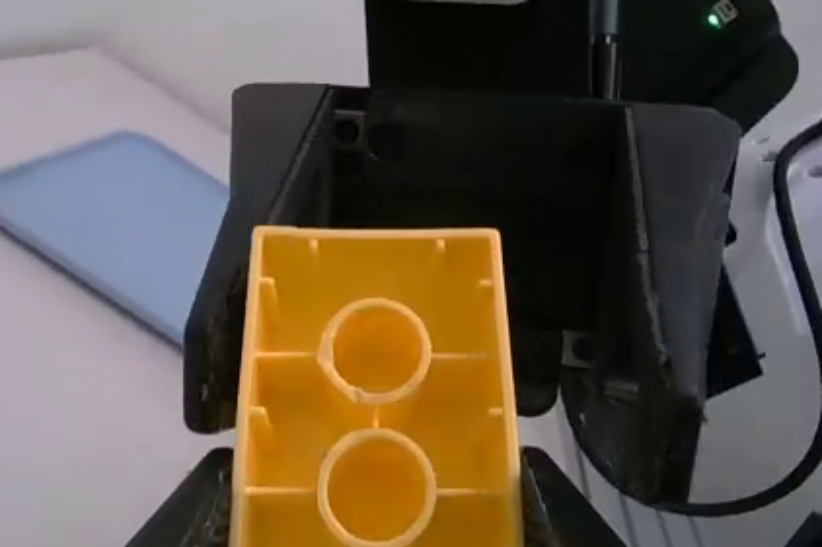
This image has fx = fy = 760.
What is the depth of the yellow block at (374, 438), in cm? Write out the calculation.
Real size ≈ 3.1 cm
Edge pixels: (238, 438), (517, 438)
Apparent size = 517 - 238 = 279 px
Distance from the camera = focal length × real size / apparent size = 760 × 3.1 / 279 = 8.4 cm
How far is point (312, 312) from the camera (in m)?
0.097
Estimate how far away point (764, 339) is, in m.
0.264
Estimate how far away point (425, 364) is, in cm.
8.8
